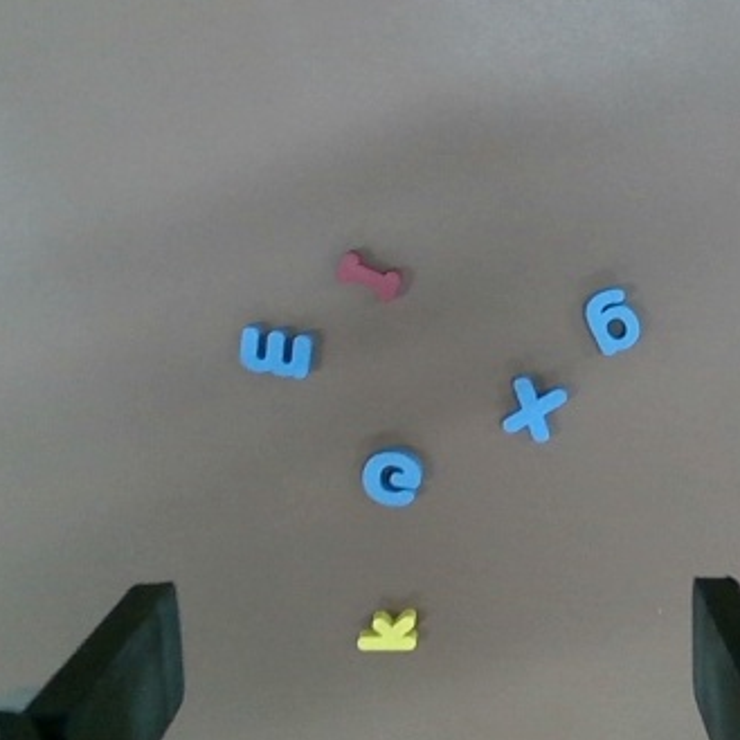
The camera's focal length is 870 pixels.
What's the blue group @ [394, 473]'s width, in centimeters? A rough figure will do. Reply in plain English. Answer: Probably around 3 centimeters.
Need depth of the blue group @ [394, 473] from the camera. (Unit: centimeters) A rough figure will do. Reply in plain English. Answer: It's about 47 centimeters away.
